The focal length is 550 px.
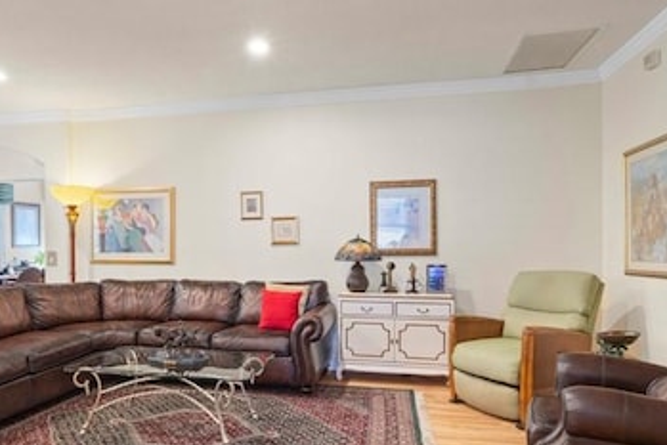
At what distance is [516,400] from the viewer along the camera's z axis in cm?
354

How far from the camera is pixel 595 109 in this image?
4.81 metres

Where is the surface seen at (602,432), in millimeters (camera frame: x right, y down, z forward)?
(991, 784, 2083)

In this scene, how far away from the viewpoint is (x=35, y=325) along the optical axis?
439 centimetres

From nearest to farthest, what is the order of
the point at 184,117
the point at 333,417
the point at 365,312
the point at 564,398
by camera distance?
the point at 564,398
the point at 333,417
the point at 365,312
the point at 184,117

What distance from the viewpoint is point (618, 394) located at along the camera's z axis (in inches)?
83.4

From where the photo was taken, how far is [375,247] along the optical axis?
5.07 m

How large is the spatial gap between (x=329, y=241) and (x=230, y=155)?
1307 mm

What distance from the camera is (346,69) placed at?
460cm

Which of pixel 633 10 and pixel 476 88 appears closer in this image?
pixel 633 10

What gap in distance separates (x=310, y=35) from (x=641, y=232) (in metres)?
2.71

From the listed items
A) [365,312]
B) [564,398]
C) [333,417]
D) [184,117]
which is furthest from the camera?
[184,117]

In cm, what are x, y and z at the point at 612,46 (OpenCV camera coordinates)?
(203, -128, 431)

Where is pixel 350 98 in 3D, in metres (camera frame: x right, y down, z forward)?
(0.14, -1.13, 5.17)

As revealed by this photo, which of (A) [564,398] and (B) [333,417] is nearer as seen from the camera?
(A) [564,398]

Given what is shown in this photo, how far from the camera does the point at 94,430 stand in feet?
10.5

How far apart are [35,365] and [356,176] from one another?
3090 mm

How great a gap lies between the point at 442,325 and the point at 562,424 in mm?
2299

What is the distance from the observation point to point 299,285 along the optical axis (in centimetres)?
483

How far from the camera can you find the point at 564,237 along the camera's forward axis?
15.8 ft

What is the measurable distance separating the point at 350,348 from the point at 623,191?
2.43 m

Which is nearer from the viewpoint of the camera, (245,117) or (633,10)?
(633,10)

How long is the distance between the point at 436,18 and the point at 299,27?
89 cm
